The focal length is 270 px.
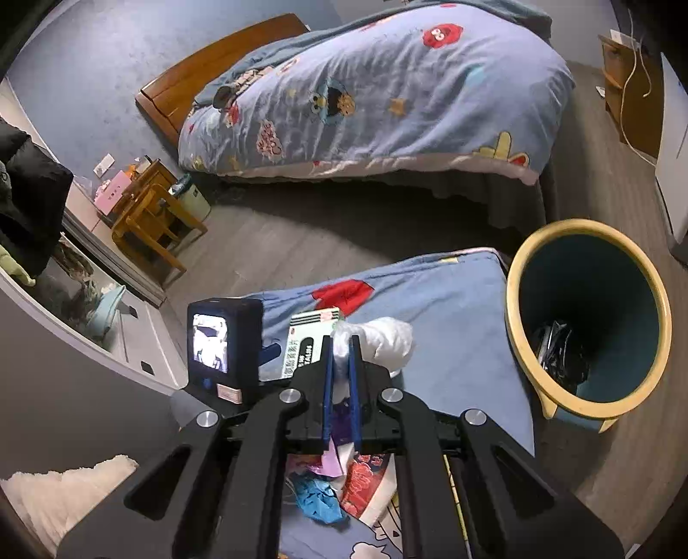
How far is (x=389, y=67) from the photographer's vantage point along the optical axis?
14.64 inches

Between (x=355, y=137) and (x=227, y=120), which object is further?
(x=227, y=120)

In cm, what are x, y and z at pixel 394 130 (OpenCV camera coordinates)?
(10.3, -28.6, 43.6)

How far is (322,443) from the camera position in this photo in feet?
0.209

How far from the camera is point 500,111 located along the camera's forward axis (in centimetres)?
23.3

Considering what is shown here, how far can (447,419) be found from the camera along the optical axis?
0.069 metres

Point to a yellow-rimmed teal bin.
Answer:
(589, 318)

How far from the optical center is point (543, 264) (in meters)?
0.293

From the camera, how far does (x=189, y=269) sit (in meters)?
1.188

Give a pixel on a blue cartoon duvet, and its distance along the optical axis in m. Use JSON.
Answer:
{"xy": [379, 99], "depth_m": 0.431}

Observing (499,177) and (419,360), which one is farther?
(499,177)

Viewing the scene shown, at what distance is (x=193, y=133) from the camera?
1.219m

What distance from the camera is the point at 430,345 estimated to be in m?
0.294

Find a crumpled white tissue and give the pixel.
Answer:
(383, 340)

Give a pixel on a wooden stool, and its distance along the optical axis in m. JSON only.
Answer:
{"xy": [151, 219], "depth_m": 1.295}

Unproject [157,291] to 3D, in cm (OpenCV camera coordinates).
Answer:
(-94.7, 5.1, 112.7)

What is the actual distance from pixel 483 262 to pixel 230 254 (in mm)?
1012

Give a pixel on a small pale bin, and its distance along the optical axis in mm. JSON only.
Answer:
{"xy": [194, 198], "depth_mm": 1370}

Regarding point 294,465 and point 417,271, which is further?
point 417,271

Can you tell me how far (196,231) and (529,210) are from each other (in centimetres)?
161.5

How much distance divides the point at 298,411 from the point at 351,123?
600 mm

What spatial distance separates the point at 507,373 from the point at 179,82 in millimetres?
2393
